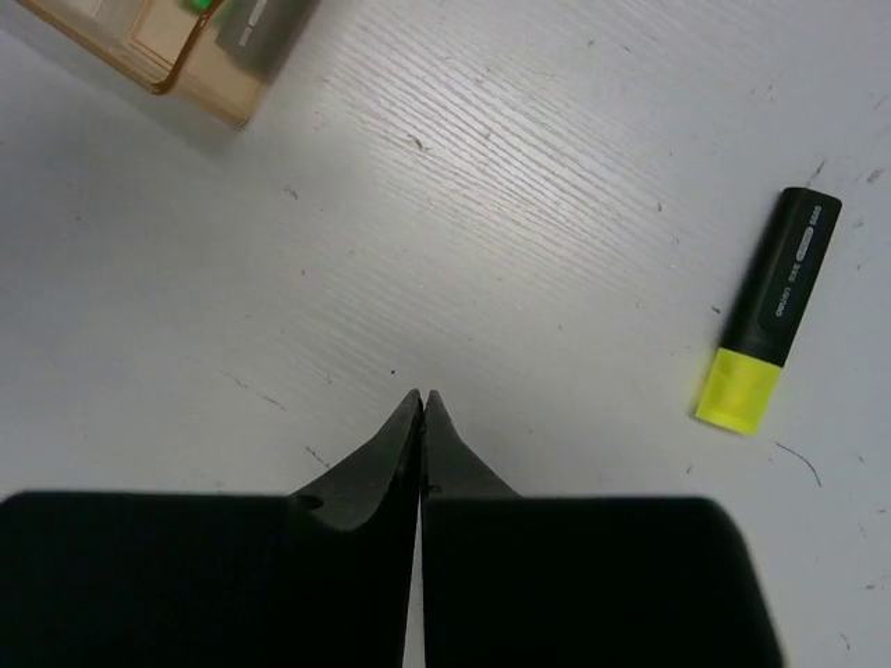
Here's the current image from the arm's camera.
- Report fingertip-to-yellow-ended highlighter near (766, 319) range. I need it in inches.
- It's 6.3 inches.
